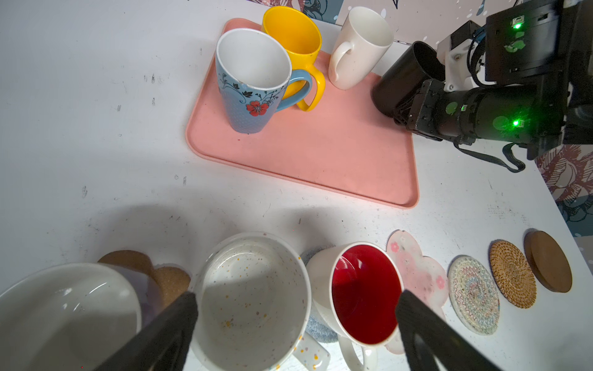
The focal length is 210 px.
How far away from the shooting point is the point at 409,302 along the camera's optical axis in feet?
0.281

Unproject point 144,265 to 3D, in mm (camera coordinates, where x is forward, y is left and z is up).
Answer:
(218, 158, -83)

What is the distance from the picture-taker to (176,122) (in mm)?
287

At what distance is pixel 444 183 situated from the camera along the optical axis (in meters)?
0.412

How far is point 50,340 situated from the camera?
0.558 ft

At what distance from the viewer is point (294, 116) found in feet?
1.145

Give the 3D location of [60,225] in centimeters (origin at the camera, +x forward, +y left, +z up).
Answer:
(21.3, 24.0, -4.3)

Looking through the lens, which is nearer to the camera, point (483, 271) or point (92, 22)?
point (92, 22)

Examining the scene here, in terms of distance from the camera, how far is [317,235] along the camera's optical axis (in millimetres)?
295

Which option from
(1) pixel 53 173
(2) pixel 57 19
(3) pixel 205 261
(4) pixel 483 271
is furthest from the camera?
(4) pixel 483 271

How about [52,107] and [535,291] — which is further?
[535,291]

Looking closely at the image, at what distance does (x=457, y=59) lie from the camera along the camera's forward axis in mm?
286

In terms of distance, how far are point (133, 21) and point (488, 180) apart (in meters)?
0.726

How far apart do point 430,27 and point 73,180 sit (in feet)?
2.610

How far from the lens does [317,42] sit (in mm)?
289

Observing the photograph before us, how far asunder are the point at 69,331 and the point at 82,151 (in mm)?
172

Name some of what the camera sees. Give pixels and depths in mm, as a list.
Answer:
- tilted black cup [401, 80]: 352 mm
- lavender cup [64, 314]: 175 mm
- speckled cup [250, 298]: 225 mm
- tan coaster [164, 279]: 219 mm
- grey-blue coaster [316, 328]: 248 mm

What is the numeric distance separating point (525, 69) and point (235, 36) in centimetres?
28.9
